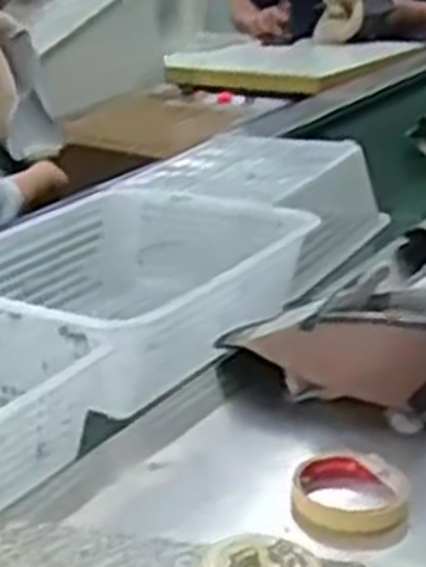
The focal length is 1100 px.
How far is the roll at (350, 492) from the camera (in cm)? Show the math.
Edge pixels: (290, 494), (409, 494)
Actual size ≈ 9.2 cm
Size in pixels = 409 − 290 = 119 px
Depth = focal length × actual size / size in pixels = 1100 × 9.2 / 119 = 85.0 cm
